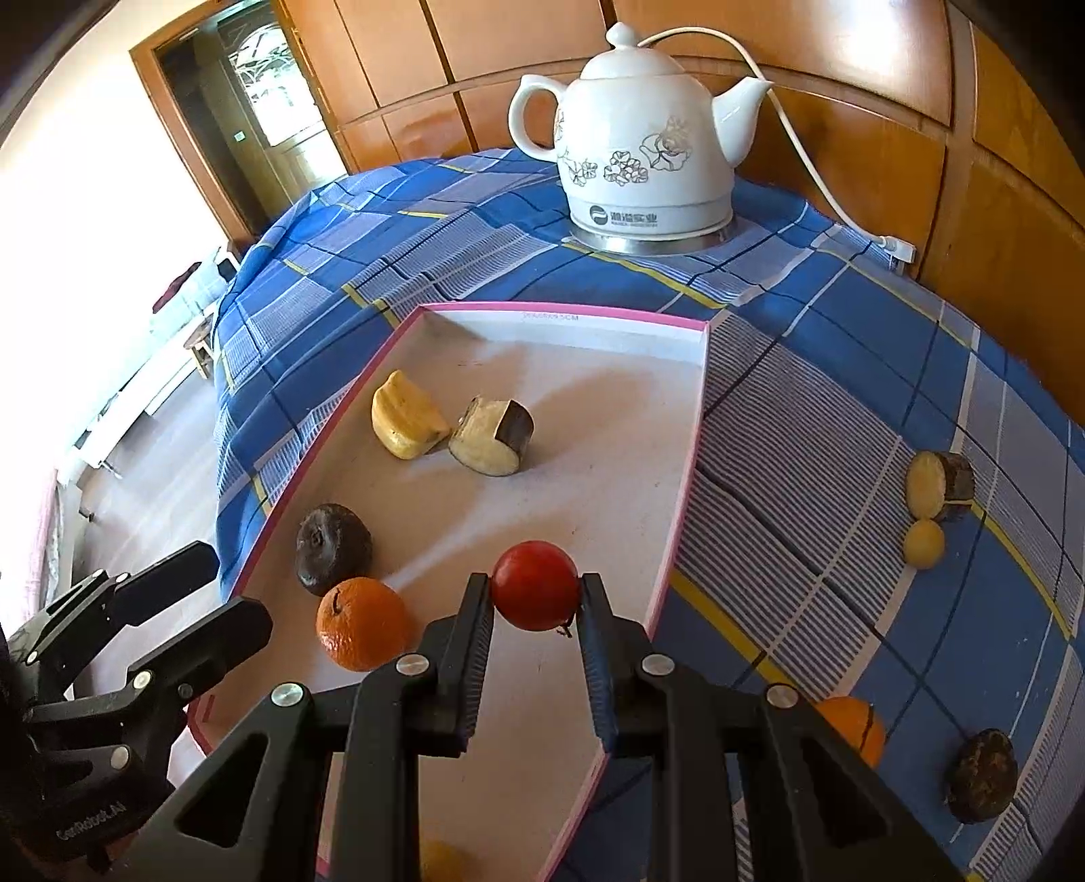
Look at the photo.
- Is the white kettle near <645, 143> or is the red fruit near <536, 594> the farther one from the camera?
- My answer is the white kettle.
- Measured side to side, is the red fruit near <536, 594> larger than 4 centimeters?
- no
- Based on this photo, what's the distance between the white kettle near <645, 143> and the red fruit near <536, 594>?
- Looks like 292 millimeters.
